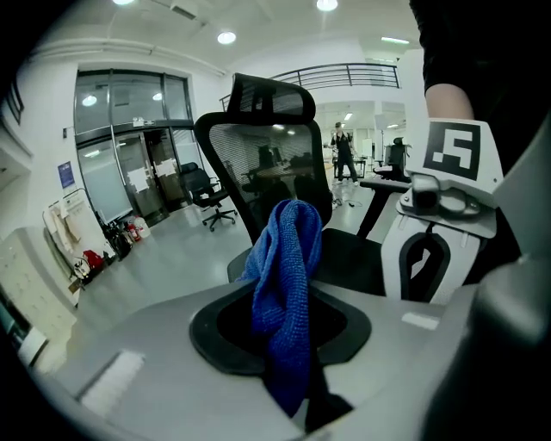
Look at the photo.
Q: How far away does pixel (221, 234) sit from the point where this was shot in meters? Answer in a sentence.
A: The camera is separated from pixel (221, 234) by 1.8 metres.
Q: Quick one: depth of pixel (199, 195) in meters? Answer in a sentence.
A: In camera coordinates, pixel (199, 195) has a depth of 1.8 metres.
Q: Is it more than 1 metre from the camera to pixel (221, 195)? True or false?
A: true
Q: how far away is pixel (225, 204) from the camera in this shot
[meters] Answer in a sentence.
A: Along the camera's viewing axis, pixel (225, 204) is 2.9 metres out.
Q: Pick the nearer of pixel (244, 239) and pixel (365, 245). Answer in a sentence.
A: Comparing how far pixel (244, 239) and pixel (365, 245) are from the camera, the nearer is pixel (365, 245).
